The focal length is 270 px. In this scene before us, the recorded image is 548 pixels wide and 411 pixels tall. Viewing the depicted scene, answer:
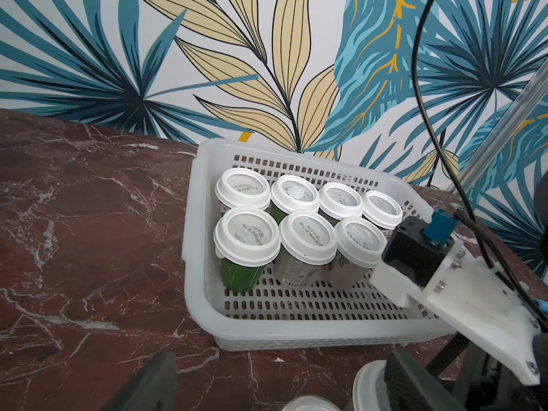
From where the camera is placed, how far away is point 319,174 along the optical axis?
16.82 inches

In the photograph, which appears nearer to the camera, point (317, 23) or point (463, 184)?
point (317, 23)

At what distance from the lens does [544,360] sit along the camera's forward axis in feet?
0.432

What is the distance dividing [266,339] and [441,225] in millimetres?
133

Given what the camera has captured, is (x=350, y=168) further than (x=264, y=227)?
Yes

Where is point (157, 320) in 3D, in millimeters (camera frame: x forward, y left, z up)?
(276, 119, -110)

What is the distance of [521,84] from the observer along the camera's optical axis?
0.674 metres

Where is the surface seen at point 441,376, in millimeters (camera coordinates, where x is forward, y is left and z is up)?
(311, -198, -190)

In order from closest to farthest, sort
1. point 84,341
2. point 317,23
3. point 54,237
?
point 84,341 < point 54,237 < point 317,23

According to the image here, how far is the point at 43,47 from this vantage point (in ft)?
1.462

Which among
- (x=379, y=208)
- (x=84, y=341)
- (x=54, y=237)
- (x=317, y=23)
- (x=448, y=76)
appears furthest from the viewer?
(x=448, y=76)

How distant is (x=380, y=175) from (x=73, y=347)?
0.450 meters

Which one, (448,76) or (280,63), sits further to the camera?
(448,76)

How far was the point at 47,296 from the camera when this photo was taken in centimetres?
26.3

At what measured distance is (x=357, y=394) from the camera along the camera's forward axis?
0.209 m

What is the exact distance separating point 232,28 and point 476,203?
796 mm

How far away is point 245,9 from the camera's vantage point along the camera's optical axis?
1.543 feet

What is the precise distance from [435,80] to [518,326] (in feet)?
2.077

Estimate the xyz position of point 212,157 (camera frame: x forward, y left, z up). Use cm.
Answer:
(35.5, 8.0, 5.8)

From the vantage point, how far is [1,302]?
0.249 m

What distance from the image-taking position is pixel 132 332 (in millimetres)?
261

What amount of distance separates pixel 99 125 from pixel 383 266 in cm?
57.1

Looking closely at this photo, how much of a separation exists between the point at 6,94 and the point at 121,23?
23.3 cm
